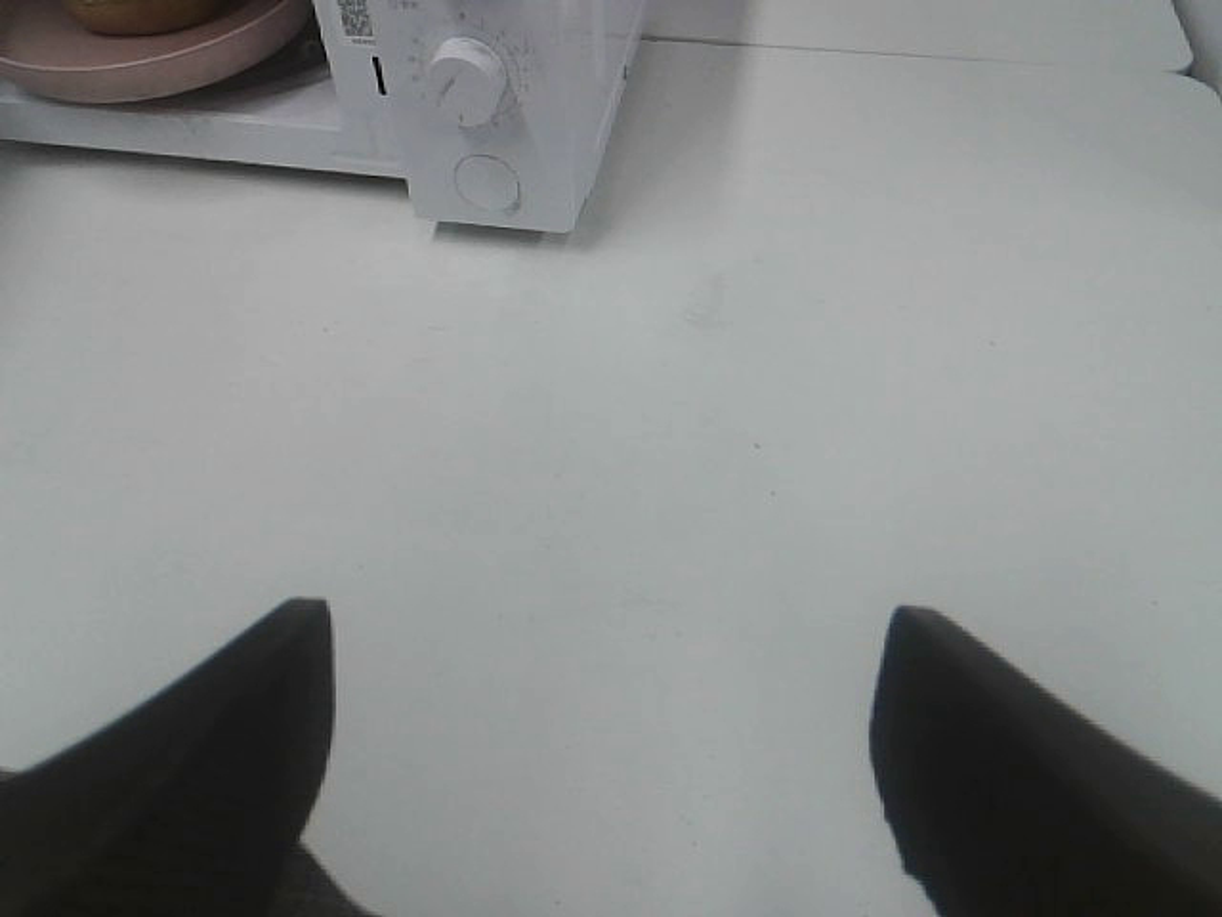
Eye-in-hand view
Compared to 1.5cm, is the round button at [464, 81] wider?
yes

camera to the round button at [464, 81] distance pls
I'd say 44.2cm.

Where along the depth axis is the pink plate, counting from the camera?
Close to 53.4cm.

